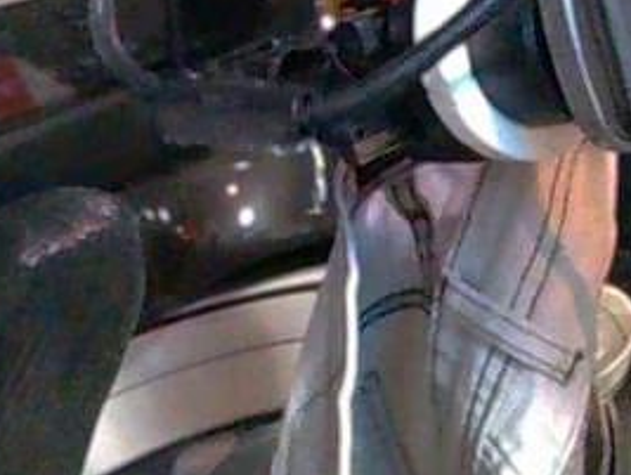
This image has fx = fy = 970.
Of the spot at (x=532, y=320) and the spot at (x=417, y=109), which sits deeper in the scene? Format: JSON
=> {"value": "spot at (x=532, y=320)"}
What is the distance between the camera and the spot at (x=185, y=202) (metres)? Format: JSON
=> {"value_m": 0.588}
What's the z-distance of the spot at (x=525, y=369) from the camera (metres)? Format: JSON
=> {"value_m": 0.301}
Does the spot at (x=473, y=145) lie beyond 0.09 m of the camera? Format: JSON
=> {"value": true}
